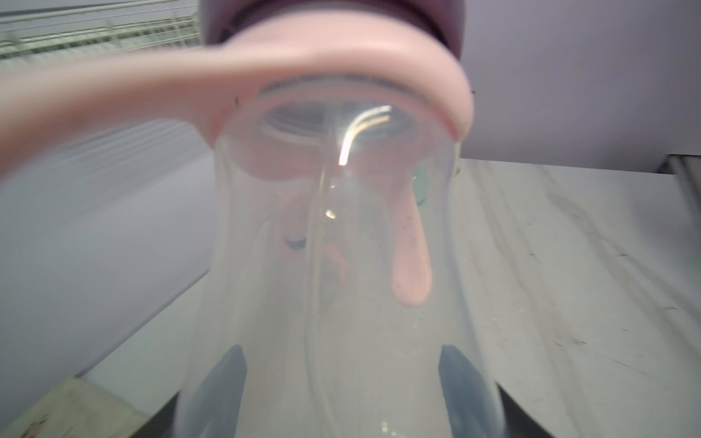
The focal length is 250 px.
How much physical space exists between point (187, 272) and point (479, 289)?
0.550 metres

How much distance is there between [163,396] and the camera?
13.24 inches

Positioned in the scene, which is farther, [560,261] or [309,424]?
[560,261]

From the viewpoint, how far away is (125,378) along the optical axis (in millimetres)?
369

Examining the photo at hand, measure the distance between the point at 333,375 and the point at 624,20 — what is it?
708 millimetres

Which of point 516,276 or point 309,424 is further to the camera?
point 516,276

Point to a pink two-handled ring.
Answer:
(341,64)

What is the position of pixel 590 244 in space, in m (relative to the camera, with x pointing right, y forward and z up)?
(0.380, 0.380, -0.042)

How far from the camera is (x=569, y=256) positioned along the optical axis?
0.373 metres

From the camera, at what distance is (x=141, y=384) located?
1.171ft

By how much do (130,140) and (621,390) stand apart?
71.1 cm

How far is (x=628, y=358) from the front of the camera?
0.865 feet

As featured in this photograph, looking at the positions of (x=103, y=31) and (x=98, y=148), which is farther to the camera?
(x=98, y=148)

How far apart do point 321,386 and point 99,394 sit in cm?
47.9

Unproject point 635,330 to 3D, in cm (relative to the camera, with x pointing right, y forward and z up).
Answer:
(33.5, 28.3, -12.3)

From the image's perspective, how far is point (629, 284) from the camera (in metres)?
0.322

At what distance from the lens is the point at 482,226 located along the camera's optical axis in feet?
1.493

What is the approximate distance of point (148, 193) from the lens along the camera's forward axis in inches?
17.36
